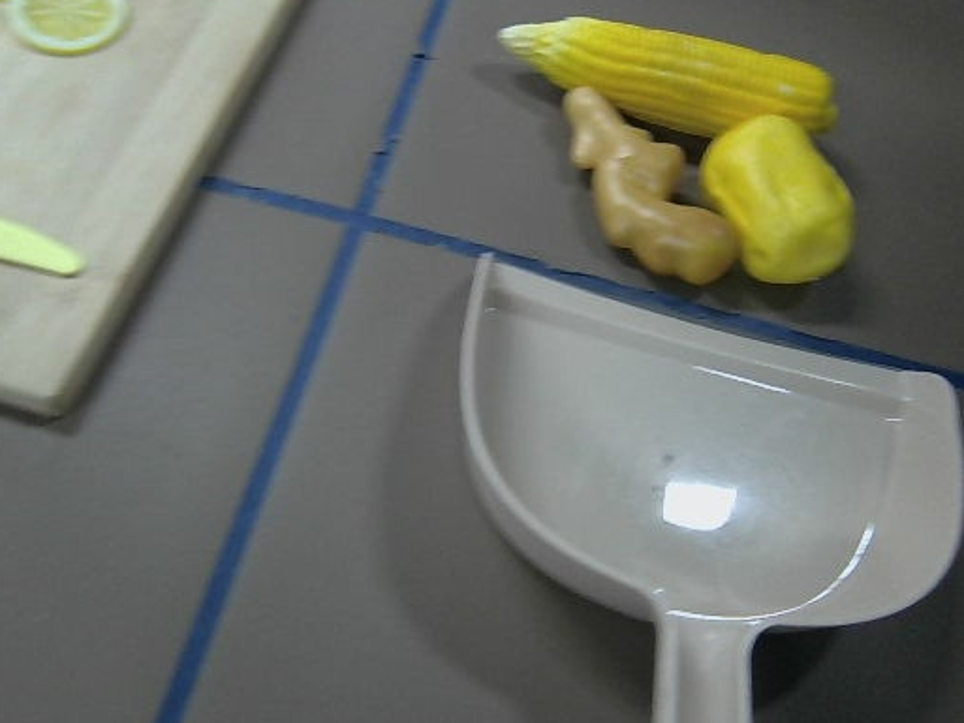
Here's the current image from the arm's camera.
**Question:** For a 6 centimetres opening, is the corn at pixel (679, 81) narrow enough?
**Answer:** Yes.

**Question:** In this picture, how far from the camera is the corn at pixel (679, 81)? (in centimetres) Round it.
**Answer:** 46 centimetres.

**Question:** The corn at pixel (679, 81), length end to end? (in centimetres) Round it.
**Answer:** 18 centimetres.

